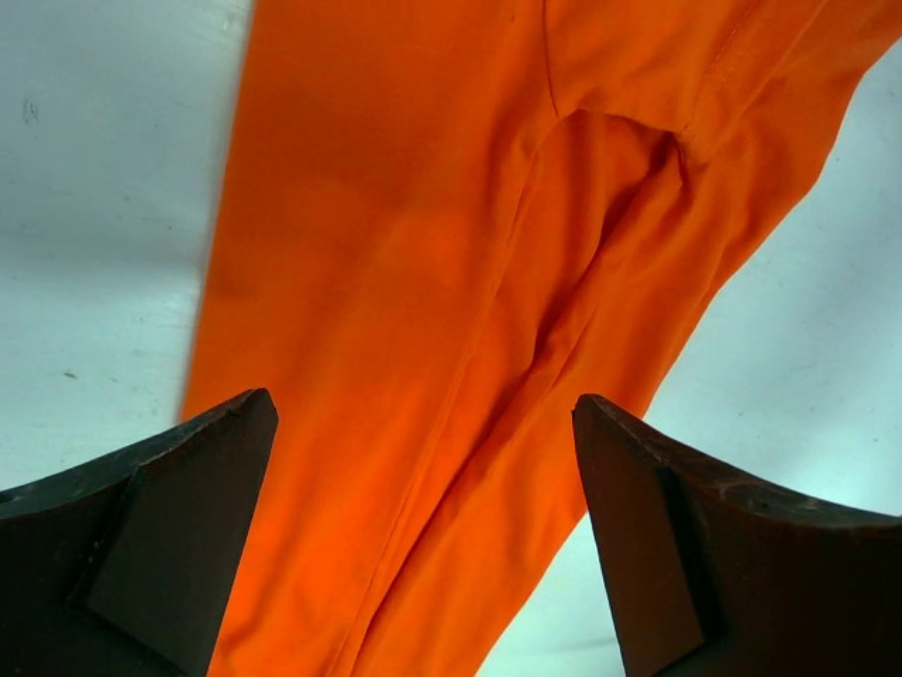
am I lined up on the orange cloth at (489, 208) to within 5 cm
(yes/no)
yes
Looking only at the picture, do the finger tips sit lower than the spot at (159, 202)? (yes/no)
yes
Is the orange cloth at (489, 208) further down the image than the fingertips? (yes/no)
no
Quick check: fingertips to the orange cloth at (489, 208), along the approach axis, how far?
about 0.079 m
